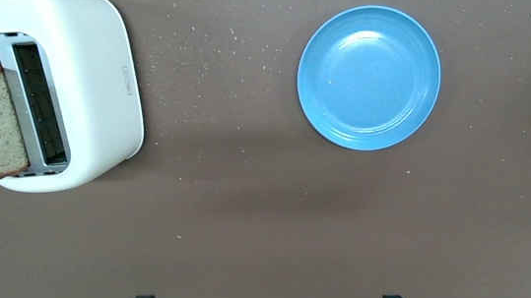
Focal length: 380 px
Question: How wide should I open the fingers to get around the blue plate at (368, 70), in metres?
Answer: 0.196 m.

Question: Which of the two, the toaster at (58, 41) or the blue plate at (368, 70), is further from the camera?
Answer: The blue plate.

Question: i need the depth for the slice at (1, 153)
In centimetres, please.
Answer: 37.9 cm.

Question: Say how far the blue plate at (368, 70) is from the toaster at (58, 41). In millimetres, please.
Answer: 378 mm.

